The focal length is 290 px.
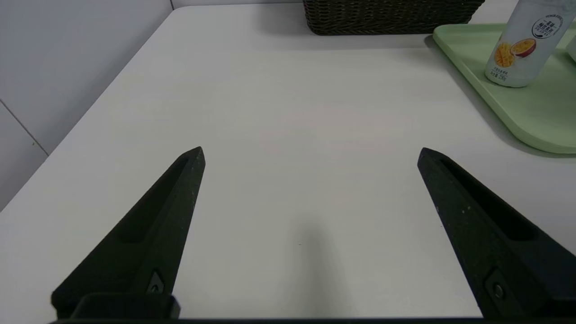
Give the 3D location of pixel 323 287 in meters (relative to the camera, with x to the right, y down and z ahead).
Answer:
(0.021, 0.073, 0.171)

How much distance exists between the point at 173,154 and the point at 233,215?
0.091m

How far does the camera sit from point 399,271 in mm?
177

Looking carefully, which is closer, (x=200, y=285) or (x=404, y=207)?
(x=200, y=285)

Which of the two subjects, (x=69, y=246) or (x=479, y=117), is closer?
(x=69, y=246)

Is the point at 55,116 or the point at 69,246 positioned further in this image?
the point at 55,116

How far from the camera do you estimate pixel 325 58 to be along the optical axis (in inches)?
15.04

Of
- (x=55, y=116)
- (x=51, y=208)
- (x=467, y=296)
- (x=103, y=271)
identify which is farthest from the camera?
(x=55, y=116)

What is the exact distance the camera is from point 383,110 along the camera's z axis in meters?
0.296

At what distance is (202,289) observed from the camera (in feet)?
0.566

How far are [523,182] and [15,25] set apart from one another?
1.479ft

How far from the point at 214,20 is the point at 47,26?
0.856ft

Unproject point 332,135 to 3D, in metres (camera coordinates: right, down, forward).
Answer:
(0.042, -0.026, 0.270)

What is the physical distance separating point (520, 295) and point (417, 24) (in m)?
0.444

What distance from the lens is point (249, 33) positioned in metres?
0.450

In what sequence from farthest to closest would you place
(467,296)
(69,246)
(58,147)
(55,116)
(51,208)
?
1. (55,116)
2. (58,147)
3. (51,208)
4. (69,246)
5. (467,296)

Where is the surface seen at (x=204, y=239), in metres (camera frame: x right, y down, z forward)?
(-0.056, 0.051, 0.197)

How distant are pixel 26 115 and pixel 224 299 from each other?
0.856 ft

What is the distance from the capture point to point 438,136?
0.265 meters

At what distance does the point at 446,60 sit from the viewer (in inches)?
14.47

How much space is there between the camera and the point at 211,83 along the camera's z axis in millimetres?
345

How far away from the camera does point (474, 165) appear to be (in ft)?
0.781

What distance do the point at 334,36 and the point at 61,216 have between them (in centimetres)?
39.8
